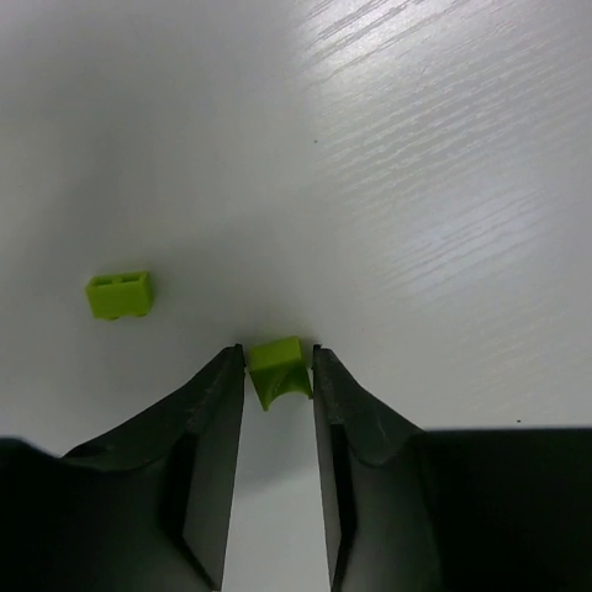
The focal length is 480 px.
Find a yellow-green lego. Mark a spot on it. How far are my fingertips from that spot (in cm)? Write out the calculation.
Where the fingertips would meet: pixel (276, 356), depth ~ 14.9 cm
Yellow-green lego: pixel (278, 373), depth ~ 14.4 cm
Ahead = object depth - fingertip depth = 14.4 - 14.9 = -0.5 cm
Right of the fingertips ~ 0.1 cm
Down from the fingertips ~ 0.4 cm
Distance = sqrt(ahead**2 + right**2 + down**2) = sqrt((-0.5)**2 + 0.1**2 + 0.4**2) = 0.6 cm
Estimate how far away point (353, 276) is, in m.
0.143
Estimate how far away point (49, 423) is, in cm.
15.6
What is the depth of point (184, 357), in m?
0.150
